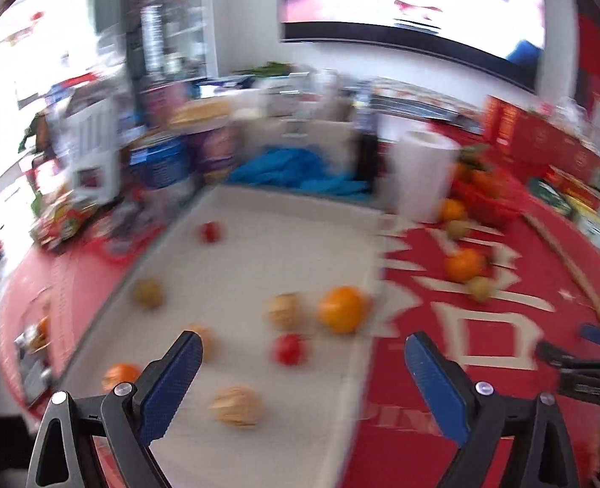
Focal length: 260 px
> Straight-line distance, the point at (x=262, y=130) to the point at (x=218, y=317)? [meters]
My estimate is 0.234 m.
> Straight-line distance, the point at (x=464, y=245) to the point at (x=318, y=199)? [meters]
My estimate is 0.185 m.
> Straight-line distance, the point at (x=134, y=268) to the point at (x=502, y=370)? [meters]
My estimate is 0.340 m.
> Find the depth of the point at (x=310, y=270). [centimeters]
It's 24.1 cm away.
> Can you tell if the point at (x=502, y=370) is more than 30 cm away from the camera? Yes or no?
No.
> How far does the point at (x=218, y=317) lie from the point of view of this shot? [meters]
0.203 m or so.
